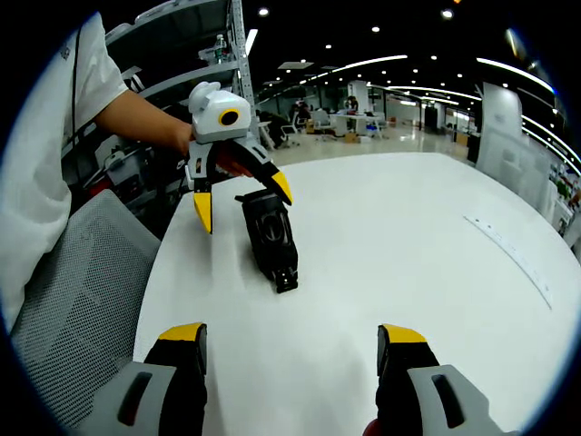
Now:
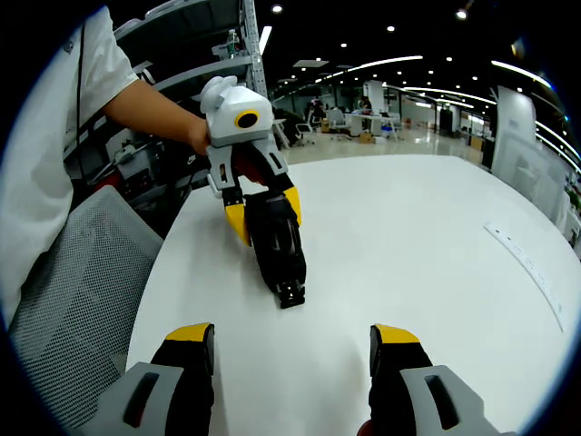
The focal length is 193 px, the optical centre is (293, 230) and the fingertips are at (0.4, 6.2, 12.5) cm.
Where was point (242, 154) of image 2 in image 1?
[226, 150]
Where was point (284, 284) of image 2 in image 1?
[279, 271]
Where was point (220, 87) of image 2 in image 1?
[206, 90]
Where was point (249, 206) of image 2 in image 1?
[245, 205]
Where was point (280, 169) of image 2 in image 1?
[265, 159]
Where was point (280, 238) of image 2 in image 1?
[274, 230]
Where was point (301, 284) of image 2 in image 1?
[294, 270]
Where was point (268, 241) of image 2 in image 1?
[263, 232]
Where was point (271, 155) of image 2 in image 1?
[255, 149]
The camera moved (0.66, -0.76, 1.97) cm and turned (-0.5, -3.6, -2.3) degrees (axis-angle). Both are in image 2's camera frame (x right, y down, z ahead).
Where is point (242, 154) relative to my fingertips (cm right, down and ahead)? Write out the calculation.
In image 1: (226, 150)
Lens distortion: too large to triangulate
Estimated depth ≈ 24.8 cm
Right of the camera ≈ -7.1 cm
Down from the camera ≈ -10.6 cm
Offset = (right, down, depth) - fingertips = (-7.1, -10.6, 24.8) - (0.4, 6.2, 12.5) = (-7.5, -16.8, 12.3) cm
Between the fingers? no
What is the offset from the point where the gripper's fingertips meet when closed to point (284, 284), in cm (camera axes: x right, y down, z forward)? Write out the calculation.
In image 1: (279, 271)
Lens distortion: too large to triangulate
Estimated depth ≈ 17.8 cm
Right of the camera ≈ -0.8 cm
Down from the camera ≈ 5.2 cm
Offset = (right, down, depth) - fingertips = (-0.8, 5.2, 17.8) - (0.4, 6.2, 12.5) = (-1.2, -1.0, 5.3) cm
Between the fingers? no
